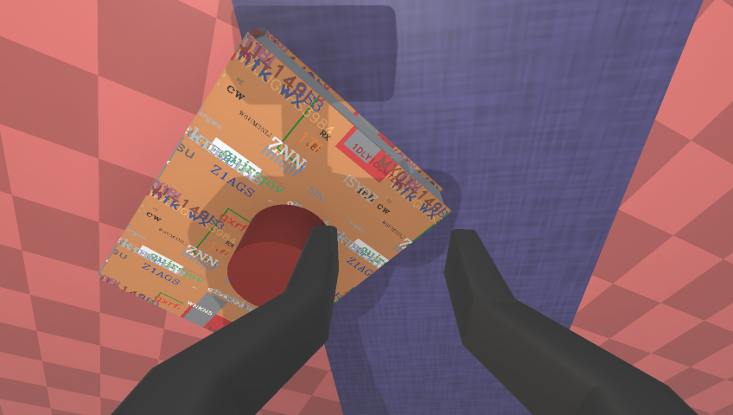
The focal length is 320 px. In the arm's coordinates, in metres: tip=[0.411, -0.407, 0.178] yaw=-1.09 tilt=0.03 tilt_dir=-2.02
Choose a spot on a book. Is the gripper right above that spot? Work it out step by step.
Book: pixel (260, 168)
Spot straight below the gripper: (381, 127)
Offset right in the picture ~ -0.061 m
Offset up in the picture ~ -0.012 m
Picture right, in the arm's axes = (cos(yaw), sin(yaw)) = (cos(-1.09), sin(-1.09)) = (0.462, -0.887)
Picture up, in the arm's axes = (-sin(yaw), cos(yaw)) = (0.887, 0.462)
Move = offset right * picture right + offset up * picture up = -0.061 * (0.462, -0.887) + (-0.012) * (0.887, 0.462) = (-0.039, 0.049) m
New position = tip + move = (0.411, -0.407) + (-0.039, 0.049) = (0.372, -0.358) m
Length of the move = sqrt((-0.039)**2 + 0.049**2) = 0.063 m
Lined up (within 0.02 m)? 0.063 >= 0.02, so no
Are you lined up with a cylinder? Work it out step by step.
Cylinder: pixel (270, 252)
Spot straight below the gripper: (381, 127)
Offset right in the picture ~ -0.052 m
Offset up in the picture ~ -0.039 m
Picture right, in the arm's axes = (cos(yaw), sin(yaw)) = (cos(-1.09), sin(-1.09)) = (0.462, -0.887)
Picture up, in the arm's axes = (-sin(yaw), cos(yaw)) = (0.887, 0.462)
Move = offset right * picture right + offset up * picture up = -0.052 * (0.462, -0.887) + (-0.039) * (0.887, 0.462) = (-0.059, 0.028) m
New position = tip + move = (0.411, -0.407) + (-0.059, 0.028) = (0.352, -0.379) m
Length of the move = sqrt((-0.059)**2 + 0.028**2) = 0.065 m
Lined up (within 0.02 m)? 0.065 >= 0.02, so no
